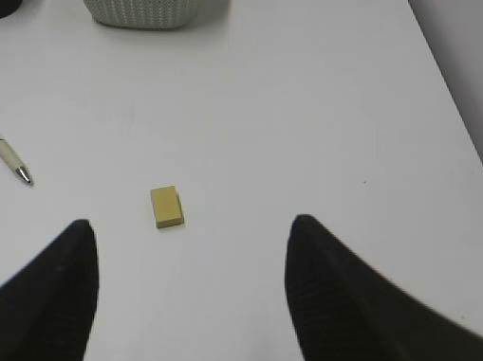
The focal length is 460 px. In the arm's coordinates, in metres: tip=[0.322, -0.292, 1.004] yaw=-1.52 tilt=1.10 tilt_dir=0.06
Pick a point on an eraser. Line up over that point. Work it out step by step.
Eraser: at (164, 198)
Where the gripper would land: below the picture
Gap right in the picture: about -0.022 m
Gap up in the picture: about 0.154 m
Picture right, in the arm's axes = (cos(yaw), sin(yaw)) = (cos(-1.52), sin(-1.52)) = (0.051, -0.999)
Picture up, in the arm's axes = (-sin(yaw), cos(yaw)) = (0.999, 0.051)
Move = gap right * picture right + gap up * picture up = -0.022 * (0.051, -0.999) + 0.154 * (0.999, 0.051) = (0.153, 0.030) m
Target = tip + move = (0.322, -0.292) + (0.153, 0.030) = (0.475, -0.262) m
Distance to move = sqrt(0.153^2 + 0.030^2) = 0.156 m
Lined up already (within 0.02 m)? 0.156 >= 0.02, so no
